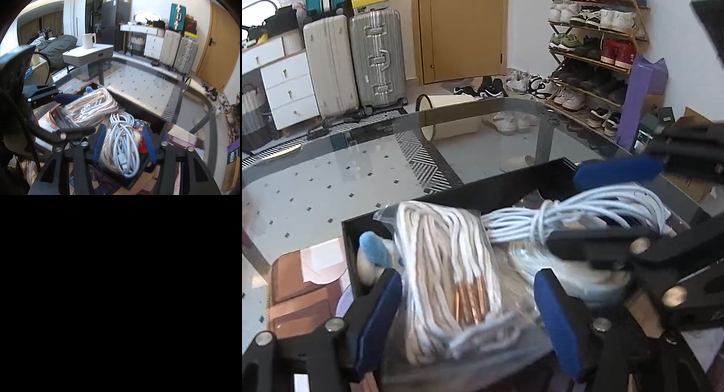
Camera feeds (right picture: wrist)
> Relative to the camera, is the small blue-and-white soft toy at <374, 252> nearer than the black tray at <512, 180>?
yes
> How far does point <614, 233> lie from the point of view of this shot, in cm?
About 10.8 cm.
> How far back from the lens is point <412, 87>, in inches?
The depth is 84.3 in.
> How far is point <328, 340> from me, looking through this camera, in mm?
59 mm, roughly.
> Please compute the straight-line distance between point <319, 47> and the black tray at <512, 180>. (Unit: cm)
They're about 173.1 cm apart.
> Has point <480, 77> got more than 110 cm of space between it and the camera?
yes
